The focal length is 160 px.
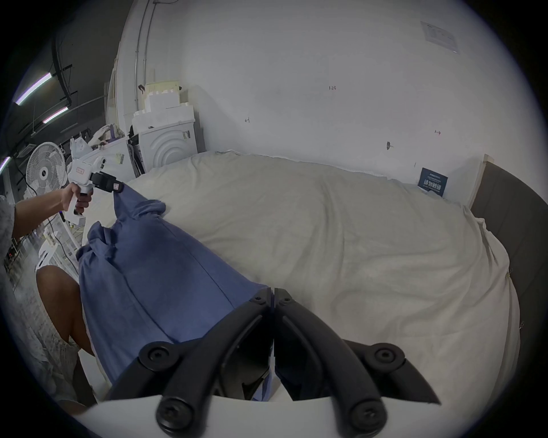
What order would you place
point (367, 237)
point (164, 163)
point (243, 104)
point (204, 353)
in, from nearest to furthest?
point (204, 353) → point (367, 237) → point (243, 104) → point (164, 163)

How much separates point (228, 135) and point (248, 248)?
1265 millimetres

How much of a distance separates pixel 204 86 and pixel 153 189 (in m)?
1.214

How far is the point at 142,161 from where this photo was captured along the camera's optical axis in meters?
0.989

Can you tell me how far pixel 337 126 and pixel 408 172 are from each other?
1.552ft

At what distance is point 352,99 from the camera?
0.648m

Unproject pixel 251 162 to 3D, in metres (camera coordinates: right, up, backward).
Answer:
(-0.124, 0.316, -0.867)

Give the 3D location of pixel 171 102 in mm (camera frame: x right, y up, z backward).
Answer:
(-914, 1048, -1010)

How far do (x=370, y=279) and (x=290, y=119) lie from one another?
99.6 cm

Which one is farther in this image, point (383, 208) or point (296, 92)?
point (296, 92)

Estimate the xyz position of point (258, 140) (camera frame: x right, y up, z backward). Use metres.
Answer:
(-0.116, 0.589, -1.119)

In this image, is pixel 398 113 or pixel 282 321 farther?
pixel 398 113

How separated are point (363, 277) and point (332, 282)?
0.060 meters

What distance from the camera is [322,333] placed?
0.190 feet

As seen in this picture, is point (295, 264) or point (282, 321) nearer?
point (282, 321)

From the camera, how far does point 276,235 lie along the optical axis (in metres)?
0.355

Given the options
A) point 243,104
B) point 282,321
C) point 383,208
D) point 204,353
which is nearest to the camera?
point 204,353

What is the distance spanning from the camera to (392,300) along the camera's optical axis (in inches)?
7.81

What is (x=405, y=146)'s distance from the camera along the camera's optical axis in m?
0.612

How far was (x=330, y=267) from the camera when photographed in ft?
0.906

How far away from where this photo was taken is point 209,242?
0.345m

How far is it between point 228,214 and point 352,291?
353 millimetres

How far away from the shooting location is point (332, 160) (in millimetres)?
895
